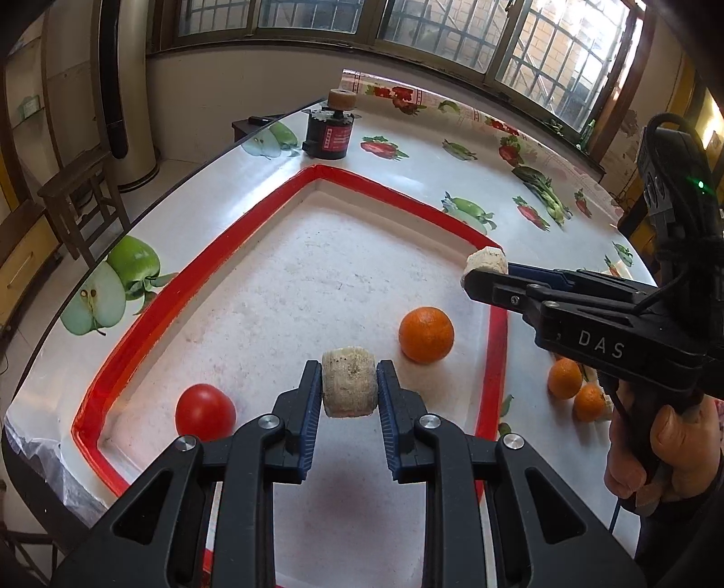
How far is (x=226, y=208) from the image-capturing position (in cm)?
23.1

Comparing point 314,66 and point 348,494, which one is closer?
point 348,494

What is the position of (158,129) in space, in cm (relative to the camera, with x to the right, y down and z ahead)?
(-132.0, -116.5, 134.2)

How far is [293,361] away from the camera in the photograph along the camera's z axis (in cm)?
16.2

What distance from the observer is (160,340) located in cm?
14.3

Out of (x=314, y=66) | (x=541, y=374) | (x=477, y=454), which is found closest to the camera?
(x=477, y=454)

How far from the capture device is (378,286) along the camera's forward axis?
0.210m

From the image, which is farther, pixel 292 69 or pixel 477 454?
pixel 292 69

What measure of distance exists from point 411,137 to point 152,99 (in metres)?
1.870

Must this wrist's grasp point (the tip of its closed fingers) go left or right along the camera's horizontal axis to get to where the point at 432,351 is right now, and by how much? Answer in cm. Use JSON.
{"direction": "right", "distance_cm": 5.1}

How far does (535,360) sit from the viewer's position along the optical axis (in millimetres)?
202

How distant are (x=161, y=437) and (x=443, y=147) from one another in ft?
1.875

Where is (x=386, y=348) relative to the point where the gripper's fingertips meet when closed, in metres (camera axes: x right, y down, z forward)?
(0.026, -0.001, 0.050)

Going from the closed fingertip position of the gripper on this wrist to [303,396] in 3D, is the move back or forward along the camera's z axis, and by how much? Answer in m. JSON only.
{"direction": "back", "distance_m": 0.040}

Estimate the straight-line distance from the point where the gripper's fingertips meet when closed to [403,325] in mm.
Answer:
54

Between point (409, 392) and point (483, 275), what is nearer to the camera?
point (409, 392)

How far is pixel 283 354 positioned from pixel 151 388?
0.087 meters

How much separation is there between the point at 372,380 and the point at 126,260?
0.193m

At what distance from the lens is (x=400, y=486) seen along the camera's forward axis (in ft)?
0.419

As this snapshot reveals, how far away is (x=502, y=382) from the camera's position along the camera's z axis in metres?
0.149

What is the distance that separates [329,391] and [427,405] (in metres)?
0.084

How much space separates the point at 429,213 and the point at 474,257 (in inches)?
3.97

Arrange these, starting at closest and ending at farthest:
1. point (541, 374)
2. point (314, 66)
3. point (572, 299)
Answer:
point (572, 299) < point (541, 374) < point (314, 66)

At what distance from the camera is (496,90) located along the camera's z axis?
0.918m

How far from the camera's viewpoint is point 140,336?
12.7 centimetres

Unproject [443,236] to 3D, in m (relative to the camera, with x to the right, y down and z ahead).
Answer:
(0.093, -0.058, 0.256)

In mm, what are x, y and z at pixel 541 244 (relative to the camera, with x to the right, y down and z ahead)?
(277, -74, 324)
